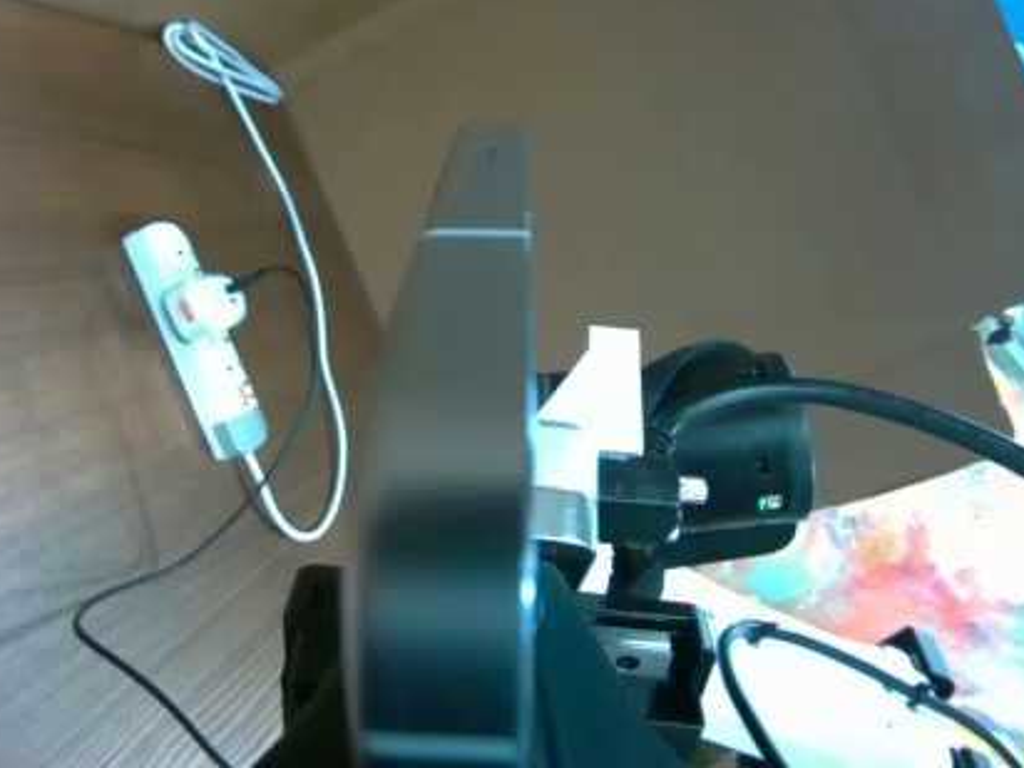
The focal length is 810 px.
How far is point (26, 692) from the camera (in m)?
0.442
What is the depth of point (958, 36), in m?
0.828
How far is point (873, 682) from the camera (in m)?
0.347
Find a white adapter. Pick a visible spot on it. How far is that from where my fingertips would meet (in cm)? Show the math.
Where the fingertips would meet: pixel (470, 607), depth ≈ 9.5 cm
White adapter: pixel (192, 304), depth ≈ 63.2 cm
Ahead = object depth - fingertip depth = 63.2 - 9.5 = 53.7 cm
Right of the fingertips ≈ -22.4 cm
Down from the fingertips ≈ -4.8 cm
Straight-line distance = √(ahead² + right² + down²) = √(53.7² + (-22.4)² + (-4.8)²) = 58.4 cm
